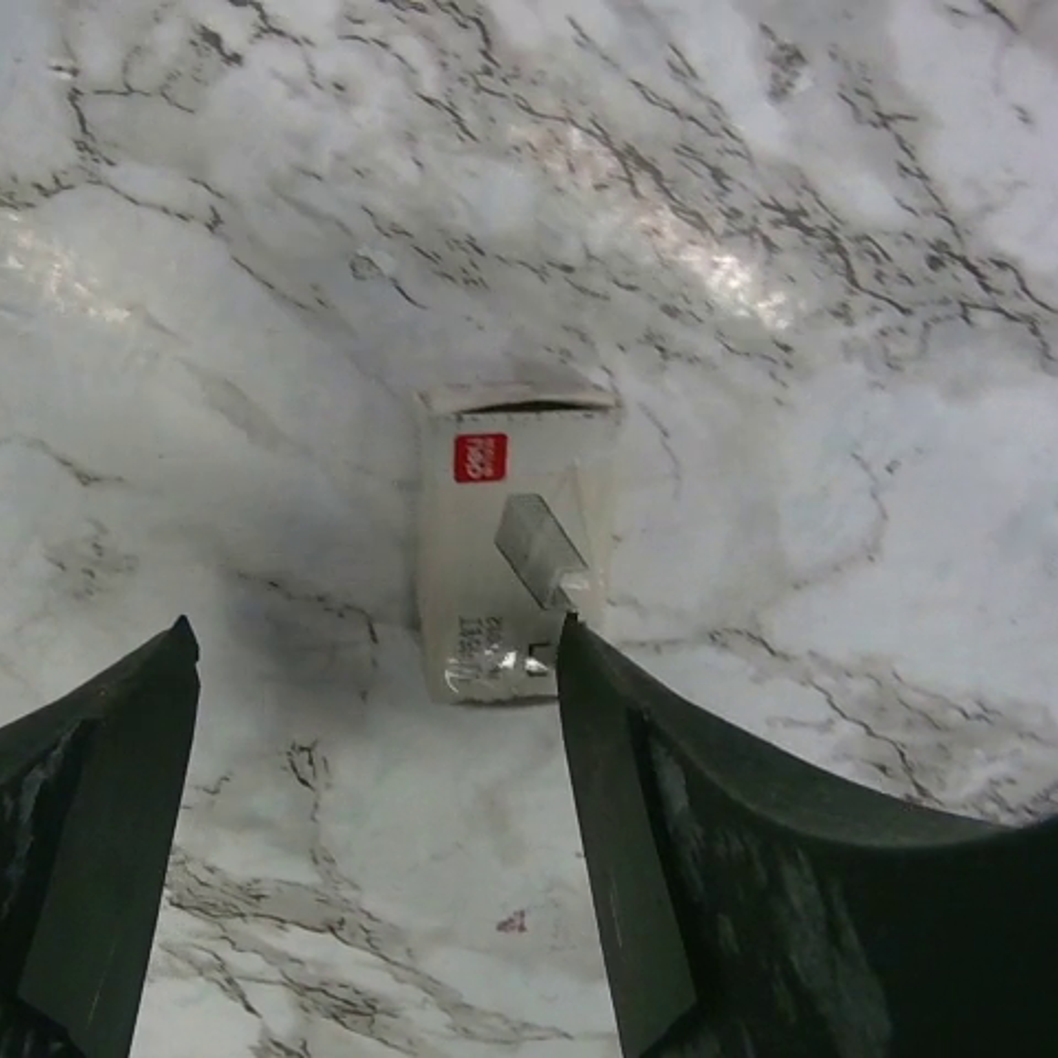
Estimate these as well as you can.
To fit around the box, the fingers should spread 1.4in.
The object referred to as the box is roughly 2.3in long.
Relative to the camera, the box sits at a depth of 5.6in.
